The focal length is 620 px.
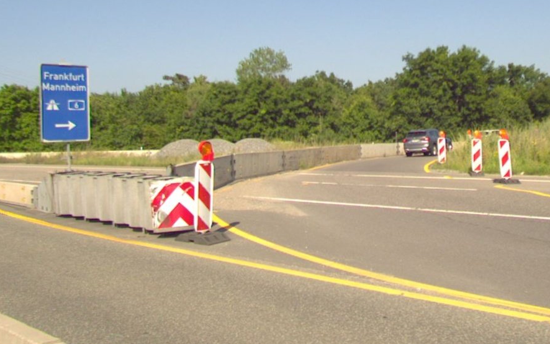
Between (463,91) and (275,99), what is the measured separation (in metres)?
20.0

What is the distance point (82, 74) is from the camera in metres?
17.5

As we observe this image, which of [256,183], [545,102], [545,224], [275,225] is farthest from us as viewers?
[545,102]

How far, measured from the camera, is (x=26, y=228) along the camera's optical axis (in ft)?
40.1

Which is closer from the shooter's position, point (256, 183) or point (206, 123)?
point (256, 183)

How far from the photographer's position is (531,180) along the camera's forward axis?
17.1 meters

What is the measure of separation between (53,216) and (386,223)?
727 cm

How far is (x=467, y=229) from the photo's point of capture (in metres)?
9.13

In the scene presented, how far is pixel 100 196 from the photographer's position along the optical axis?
11.7 m

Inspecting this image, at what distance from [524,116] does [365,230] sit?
61.7m

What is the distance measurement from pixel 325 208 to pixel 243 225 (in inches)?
76.3

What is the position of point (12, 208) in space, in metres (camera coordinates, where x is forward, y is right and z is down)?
(15.81, -6.24, 0.84)

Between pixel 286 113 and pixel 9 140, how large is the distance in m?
37.4

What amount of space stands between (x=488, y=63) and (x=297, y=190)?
183ft

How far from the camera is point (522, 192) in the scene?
1334 cm

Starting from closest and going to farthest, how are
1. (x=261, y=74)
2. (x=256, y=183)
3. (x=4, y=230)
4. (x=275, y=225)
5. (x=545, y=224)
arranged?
(x=545, y=224) < (x=275, y=225) < (x=4, y=230) < (x=256, y=183) < (x=261, y=74)

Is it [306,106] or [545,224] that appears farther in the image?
[306,106]

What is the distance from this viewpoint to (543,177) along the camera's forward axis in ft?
60.7

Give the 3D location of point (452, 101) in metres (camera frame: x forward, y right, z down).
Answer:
(66.39, 19.65, -7.54)

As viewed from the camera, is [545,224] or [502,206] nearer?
[545,224]

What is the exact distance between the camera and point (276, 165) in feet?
80.2

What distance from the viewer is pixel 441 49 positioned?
67.5m

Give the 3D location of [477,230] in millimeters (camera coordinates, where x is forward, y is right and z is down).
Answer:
(8977, 3011, 838)
